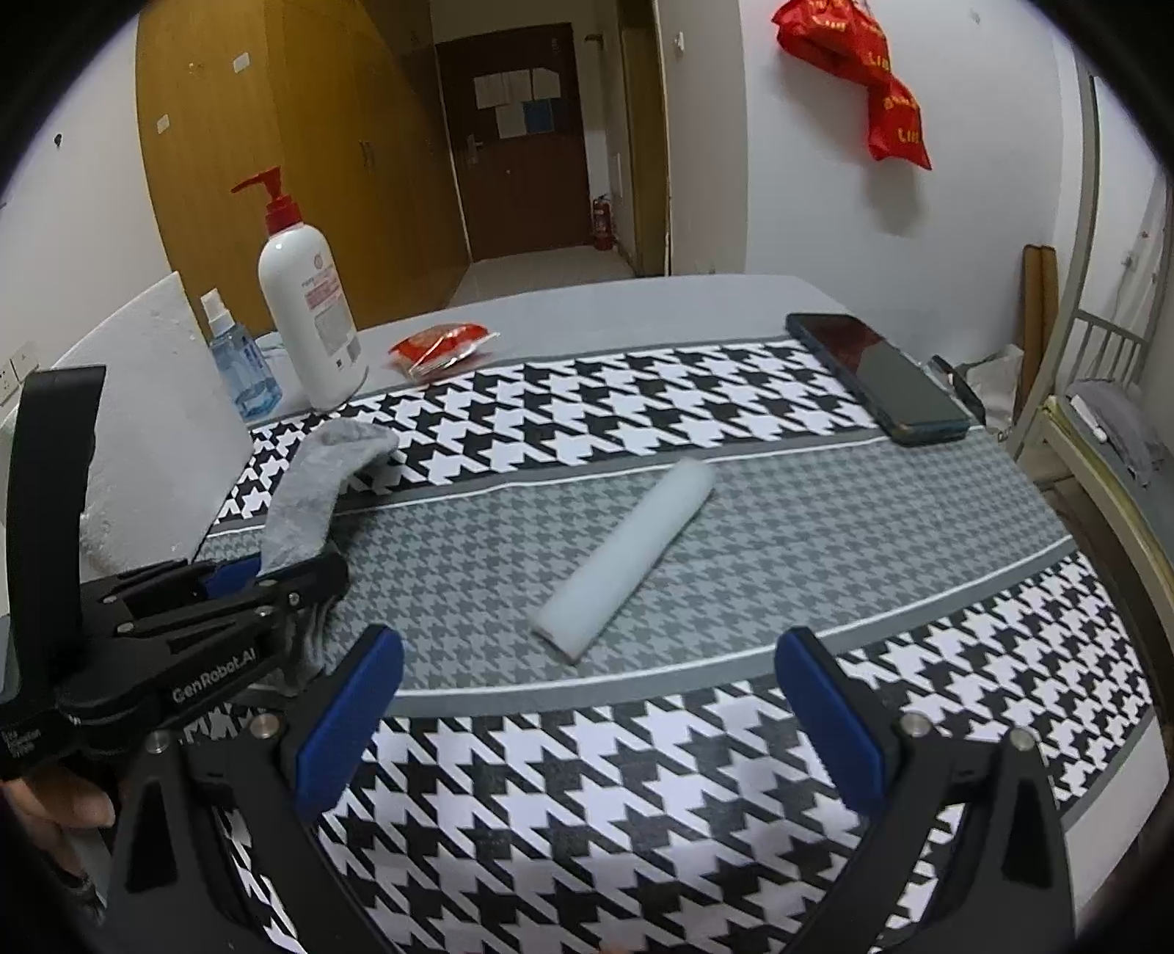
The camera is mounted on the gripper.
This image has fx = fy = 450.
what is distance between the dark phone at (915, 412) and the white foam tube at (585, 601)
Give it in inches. 9.1 inches
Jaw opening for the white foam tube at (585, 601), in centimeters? 2.1 centimeters
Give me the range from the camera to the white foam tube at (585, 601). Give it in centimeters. 16.1 centimeters
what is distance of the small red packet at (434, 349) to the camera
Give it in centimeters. 29.9 centimeters
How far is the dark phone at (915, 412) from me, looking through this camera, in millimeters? 221 millimeters
